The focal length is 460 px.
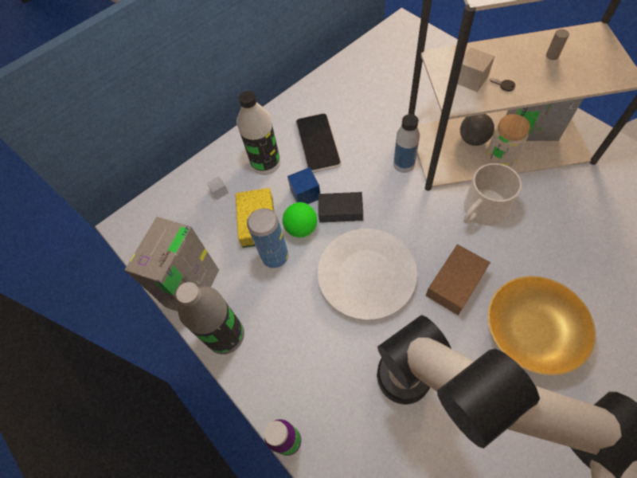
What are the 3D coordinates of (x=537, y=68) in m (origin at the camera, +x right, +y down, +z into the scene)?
(0.370, -0.288, 0.774)

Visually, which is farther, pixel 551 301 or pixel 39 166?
pixel 39 166

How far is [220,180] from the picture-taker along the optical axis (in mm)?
928

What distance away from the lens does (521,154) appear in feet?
3.049

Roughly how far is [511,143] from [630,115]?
19.3 cm

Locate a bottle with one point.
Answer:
(257, 135)

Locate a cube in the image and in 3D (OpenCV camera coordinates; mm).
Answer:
(475,69), at (250, -269, 727)

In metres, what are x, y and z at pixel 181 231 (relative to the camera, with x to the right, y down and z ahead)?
(-0.215, -0.012, 0.715)

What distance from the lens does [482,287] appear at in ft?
2.651

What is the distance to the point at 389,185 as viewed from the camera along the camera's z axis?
3.037ft

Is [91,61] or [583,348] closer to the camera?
[583,348]

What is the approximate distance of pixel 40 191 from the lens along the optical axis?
2141 mm

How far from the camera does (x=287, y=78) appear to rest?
3.776ft

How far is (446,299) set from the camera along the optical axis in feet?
2.511

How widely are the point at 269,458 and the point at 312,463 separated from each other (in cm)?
93.1

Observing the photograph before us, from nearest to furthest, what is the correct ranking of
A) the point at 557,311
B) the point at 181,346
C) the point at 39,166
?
the point at 557,311 < the point at 39,166 < the point at 181,346

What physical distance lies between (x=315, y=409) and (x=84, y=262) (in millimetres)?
1573

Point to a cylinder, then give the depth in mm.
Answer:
(557, 44), 753 mm

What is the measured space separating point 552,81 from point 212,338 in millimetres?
692

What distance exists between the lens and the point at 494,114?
984mm

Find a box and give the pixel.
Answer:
(457, 279)
